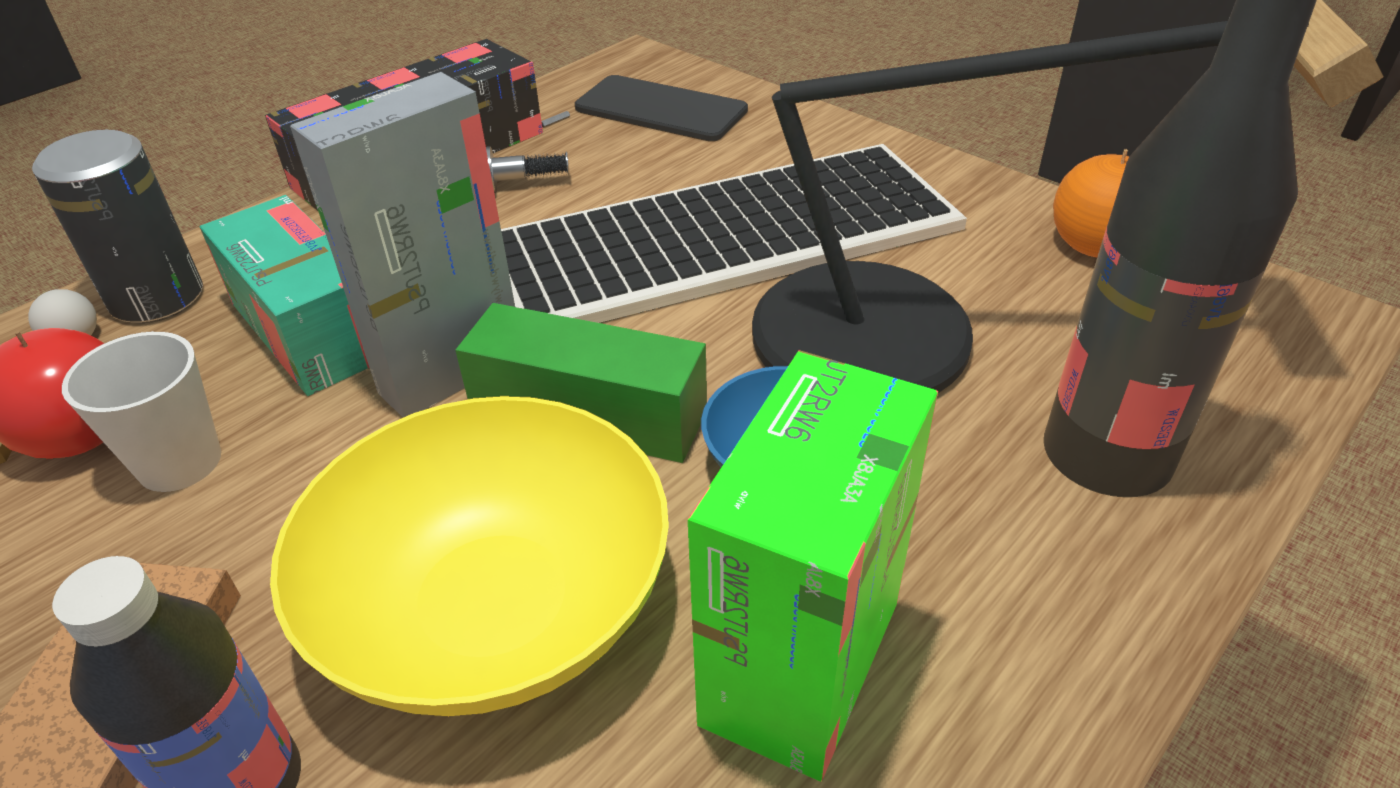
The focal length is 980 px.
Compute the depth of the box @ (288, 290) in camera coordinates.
Approximately 0.614 m.
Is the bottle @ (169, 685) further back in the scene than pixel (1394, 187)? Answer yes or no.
No
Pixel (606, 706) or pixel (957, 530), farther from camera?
That would be pixel (957, 530).
